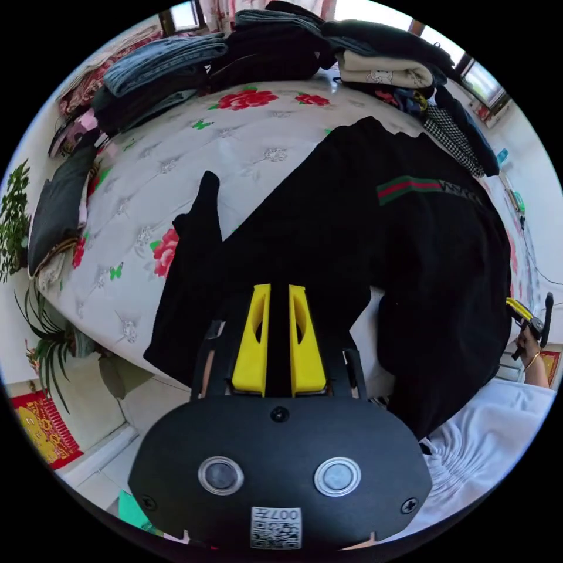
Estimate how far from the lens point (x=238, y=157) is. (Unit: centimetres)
About 21.5 centimetres
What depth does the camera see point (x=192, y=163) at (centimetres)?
About 21.5 centimetres
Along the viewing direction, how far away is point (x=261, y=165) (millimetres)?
About 212 millimetres
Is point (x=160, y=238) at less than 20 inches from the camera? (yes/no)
Yes
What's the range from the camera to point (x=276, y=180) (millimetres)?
About 209 millimetres
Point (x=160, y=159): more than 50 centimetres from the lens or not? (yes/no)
No
